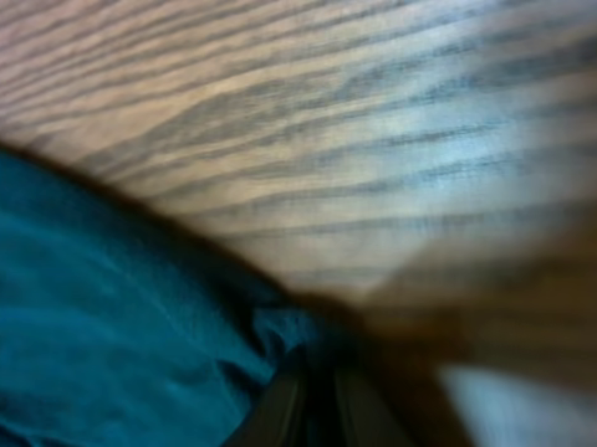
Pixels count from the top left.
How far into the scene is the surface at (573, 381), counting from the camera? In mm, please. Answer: 79
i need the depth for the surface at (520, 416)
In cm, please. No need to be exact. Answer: 9
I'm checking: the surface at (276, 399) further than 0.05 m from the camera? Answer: Yes.
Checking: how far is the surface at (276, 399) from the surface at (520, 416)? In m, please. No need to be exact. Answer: 0.06
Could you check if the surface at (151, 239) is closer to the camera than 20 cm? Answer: Yes.
